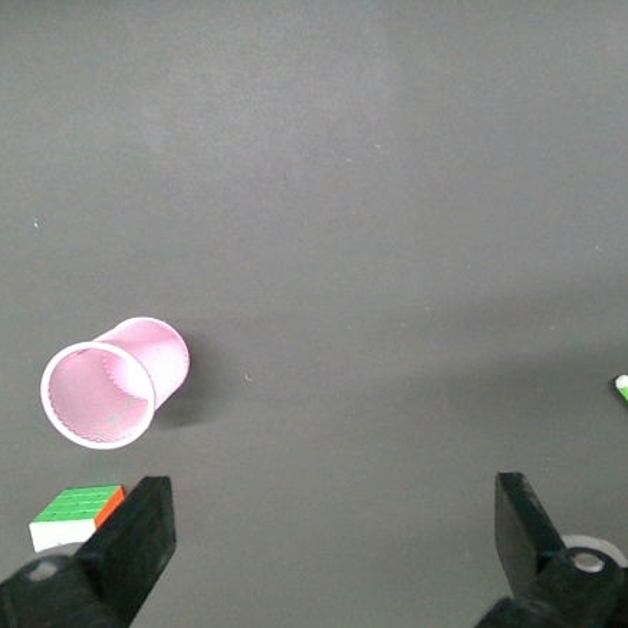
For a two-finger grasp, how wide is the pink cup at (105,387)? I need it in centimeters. About 8.2 centimeters.
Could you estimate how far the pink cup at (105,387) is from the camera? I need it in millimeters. Close to 504 millimeters.
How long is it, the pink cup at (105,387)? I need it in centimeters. I'd say 12.5 centimeters.
